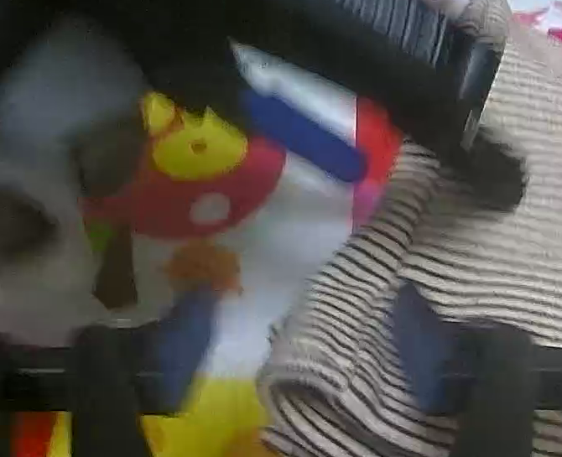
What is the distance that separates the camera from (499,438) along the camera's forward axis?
6.5cm

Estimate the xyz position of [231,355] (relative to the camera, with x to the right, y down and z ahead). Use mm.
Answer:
(-18, 46, 223)

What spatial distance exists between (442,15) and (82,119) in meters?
0.083

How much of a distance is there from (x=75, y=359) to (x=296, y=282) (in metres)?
0.155

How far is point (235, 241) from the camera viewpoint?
0.841ft

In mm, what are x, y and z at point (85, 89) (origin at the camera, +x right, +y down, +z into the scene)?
(-45, -31, 138)

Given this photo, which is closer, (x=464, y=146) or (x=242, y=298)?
(x=464, y=146)

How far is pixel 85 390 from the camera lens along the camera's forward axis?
8.0 centimetres

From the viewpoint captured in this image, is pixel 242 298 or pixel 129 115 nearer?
pixel 129 115

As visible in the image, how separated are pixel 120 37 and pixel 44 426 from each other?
5.48 inches

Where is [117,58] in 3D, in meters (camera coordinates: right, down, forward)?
(-0.039, -0.039, 0.141)

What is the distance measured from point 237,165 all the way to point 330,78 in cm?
16.6

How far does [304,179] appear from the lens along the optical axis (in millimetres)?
280

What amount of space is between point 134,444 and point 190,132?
0.248 meters

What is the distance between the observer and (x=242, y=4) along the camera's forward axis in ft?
0.356

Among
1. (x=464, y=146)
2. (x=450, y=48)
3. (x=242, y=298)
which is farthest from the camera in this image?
(x=242, y=298)

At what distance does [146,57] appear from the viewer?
0.455 feet

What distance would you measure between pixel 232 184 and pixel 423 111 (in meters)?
0.161

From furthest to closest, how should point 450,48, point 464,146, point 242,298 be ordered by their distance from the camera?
point 242,298 > point 464,146 > point 450,48

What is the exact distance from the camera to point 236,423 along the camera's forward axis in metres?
0.205

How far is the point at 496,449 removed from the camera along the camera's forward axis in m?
0.063

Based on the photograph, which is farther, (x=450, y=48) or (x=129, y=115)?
(x=129, y=115)

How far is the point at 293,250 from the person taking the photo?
252mm
